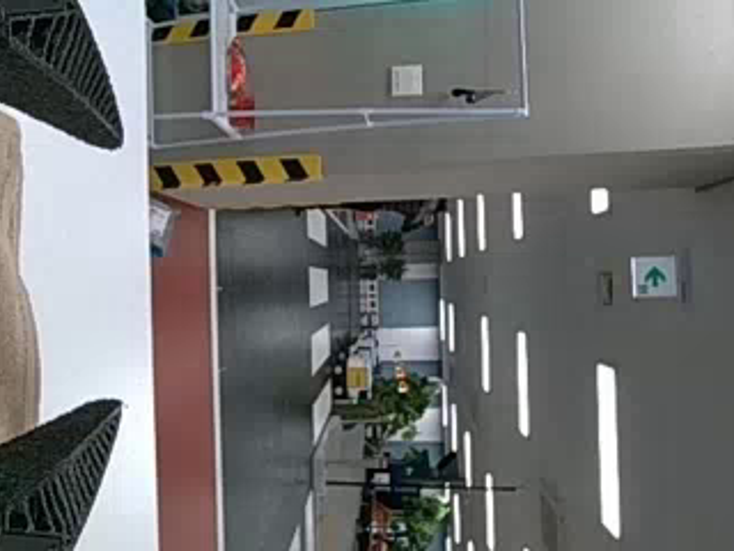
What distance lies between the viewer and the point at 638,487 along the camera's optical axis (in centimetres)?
352.8

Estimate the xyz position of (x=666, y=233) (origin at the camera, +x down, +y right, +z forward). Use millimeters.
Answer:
(-251, 1755, 3095)

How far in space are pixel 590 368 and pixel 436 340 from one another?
514.8 centimetres

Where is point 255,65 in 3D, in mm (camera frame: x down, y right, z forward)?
(-893, -475, 2065)

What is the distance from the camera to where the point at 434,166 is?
2.051 metres

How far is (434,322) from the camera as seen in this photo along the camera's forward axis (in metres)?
9.366

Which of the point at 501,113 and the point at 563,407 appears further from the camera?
the point at 563,407

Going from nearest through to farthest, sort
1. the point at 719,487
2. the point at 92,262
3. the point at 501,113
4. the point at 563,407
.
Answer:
the point at 92,262 < the point at 501,113 < the point at 719,487 < the point at 563,407

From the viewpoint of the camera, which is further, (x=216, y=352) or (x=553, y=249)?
(x=553, y=249)

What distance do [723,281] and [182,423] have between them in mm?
2829

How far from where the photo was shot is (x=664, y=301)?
3142mm

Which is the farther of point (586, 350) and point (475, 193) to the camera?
point (586, 350)

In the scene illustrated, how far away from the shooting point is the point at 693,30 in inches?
77.66

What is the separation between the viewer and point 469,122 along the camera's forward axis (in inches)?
79.65

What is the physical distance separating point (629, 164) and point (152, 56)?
6.888 feet

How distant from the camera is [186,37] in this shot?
206.8 cm

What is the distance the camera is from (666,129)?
6.471 feet

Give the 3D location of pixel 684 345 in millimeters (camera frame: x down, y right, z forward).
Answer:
(392, 1765, 2944)

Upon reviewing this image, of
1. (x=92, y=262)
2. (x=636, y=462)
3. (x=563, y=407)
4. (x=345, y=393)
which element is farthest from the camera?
(x=345, y=393)

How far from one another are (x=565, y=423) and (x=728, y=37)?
384.0 cm

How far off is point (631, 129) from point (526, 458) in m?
5.315

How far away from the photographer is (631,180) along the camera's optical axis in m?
2.511

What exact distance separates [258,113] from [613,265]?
120.72 inches
